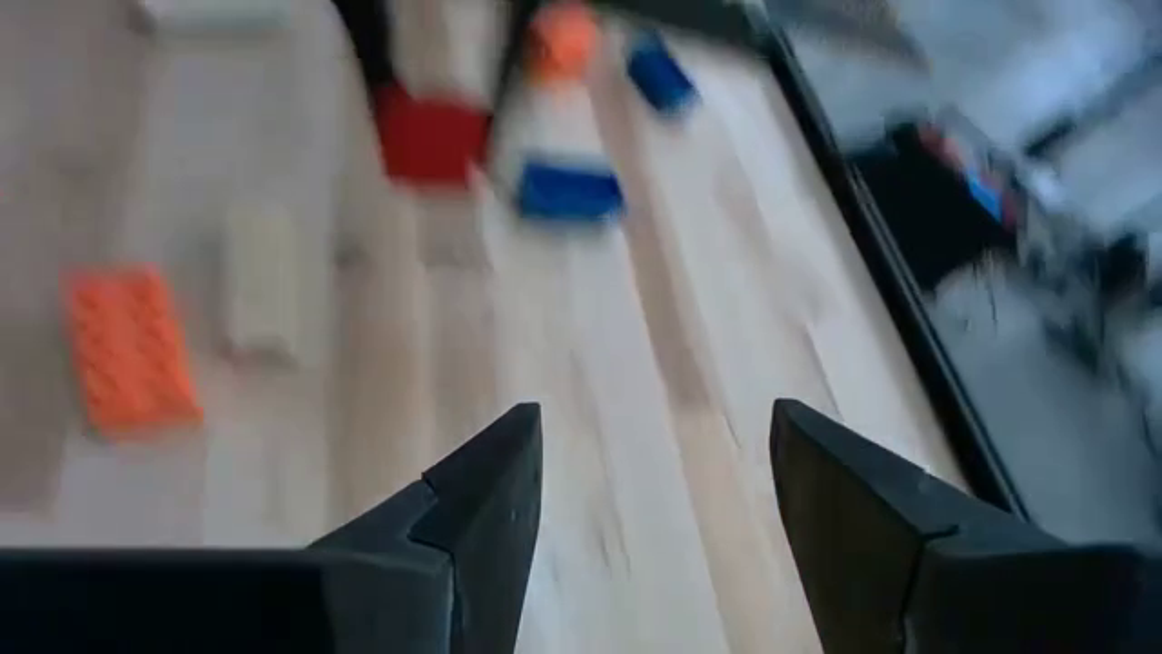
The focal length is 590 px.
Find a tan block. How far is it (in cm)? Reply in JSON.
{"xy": [265, 278], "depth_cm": 26.2}
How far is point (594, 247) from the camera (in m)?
0.37
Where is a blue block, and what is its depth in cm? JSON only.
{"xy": [572, 189], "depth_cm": 35.8}
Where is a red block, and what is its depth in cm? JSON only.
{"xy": [433, 138], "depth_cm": 19.4}
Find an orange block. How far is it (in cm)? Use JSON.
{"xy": [133, 351], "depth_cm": 22.1}
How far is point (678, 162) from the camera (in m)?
0.46
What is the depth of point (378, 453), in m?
0.26
